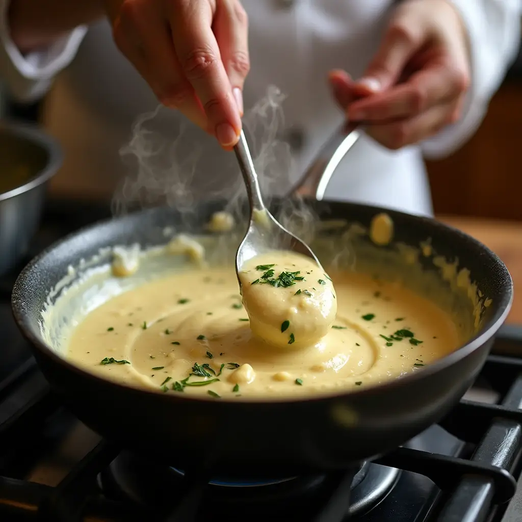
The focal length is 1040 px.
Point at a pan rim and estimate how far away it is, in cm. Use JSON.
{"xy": [260, 400], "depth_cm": 52.9}
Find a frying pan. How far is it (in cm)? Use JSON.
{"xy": [264, 422], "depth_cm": 53.2}
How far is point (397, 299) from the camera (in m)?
0.780
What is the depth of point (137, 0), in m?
0.677
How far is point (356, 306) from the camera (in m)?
0.768
